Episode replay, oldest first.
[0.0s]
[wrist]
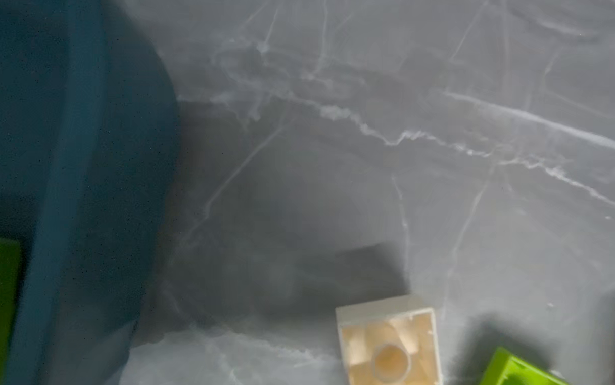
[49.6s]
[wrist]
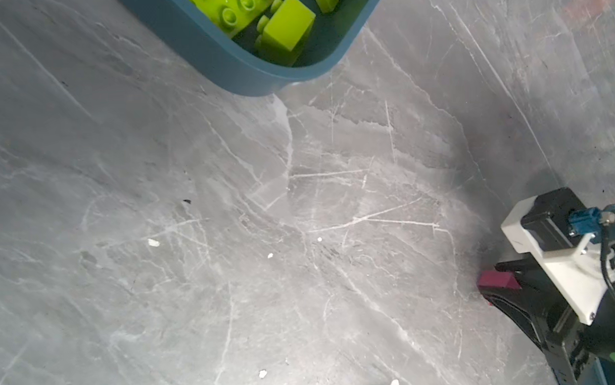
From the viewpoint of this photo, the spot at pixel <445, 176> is 320 millimetres away.
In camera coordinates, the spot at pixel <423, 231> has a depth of 300 millimetres.
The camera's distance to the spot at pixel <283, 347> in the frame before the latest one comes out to 127 millimetres.
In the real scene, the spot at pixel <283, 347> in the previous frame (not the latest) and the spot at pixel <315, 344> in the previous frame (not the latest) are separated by 12 millimetres, point to point.
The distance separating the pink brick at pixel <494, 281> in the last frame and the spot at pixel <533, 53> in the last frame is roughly 287 millimetres.
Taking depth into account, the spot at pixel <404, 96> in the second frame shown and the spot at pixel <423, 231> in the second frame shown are 115 millimetres apart.
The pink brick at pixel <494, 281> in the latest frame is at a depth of 313 millimetres.
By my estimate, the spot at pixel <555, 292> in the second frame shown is 257 millimetres from the camera.
